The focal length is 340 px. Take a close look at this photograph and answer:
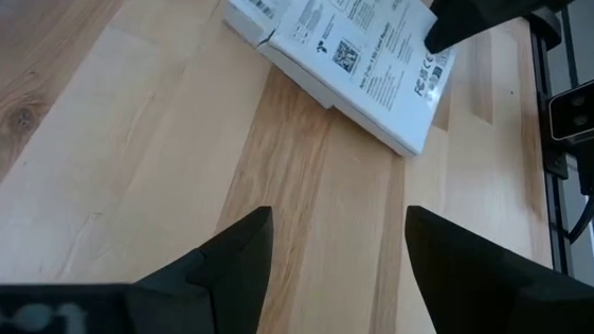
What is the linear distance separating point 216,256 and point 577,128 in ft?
0.976

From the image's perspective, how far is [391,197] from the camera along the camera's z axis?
206 millimetres

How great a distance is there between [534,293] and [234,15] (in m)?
0.177

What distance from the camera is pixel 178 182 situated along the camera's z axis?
0.545 ft

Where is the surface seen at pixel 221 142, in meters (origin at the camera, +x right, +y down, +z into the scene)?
(-0.039, -0.013, 0.180)

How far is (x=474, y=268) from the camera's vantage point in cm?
6.8

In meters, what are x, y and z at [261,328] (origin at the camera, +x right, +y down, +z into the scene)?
(-0.016, 0.073, 0.157)

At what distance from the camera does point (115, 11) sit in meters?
0.185

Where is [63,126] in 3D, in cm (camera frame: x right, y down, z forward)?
(-10.5, -1.8, 15.7)

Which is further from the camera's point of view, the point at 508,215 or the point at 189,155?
the point at 508,215

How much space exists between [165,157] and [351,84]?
0.341 ft

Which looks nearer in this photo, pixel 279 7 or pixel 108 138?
pixel 108 138

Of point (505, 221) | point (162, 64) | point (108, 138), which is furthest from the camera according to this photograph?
point (505, 221)

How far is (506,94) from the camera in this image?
0.283m

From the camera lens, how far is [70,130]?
0.517 feet

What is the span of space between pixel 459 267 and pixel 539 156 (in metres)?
0.258

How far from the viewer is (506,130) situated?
267 millimetres

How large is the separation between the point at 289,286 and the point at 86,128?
12.0 cm

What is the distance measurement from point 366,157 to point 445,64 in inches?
3.33

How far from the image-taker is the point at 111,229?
0.493 ft

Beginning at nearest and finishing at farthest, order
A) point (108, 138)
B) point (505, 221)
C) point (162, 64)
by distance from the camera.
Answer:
point (108, 138) → point (162, 64) → point (505, 221)

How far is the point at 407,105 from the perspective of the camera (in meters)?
0.203

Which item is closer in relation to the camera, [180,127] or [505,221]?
[180,127]
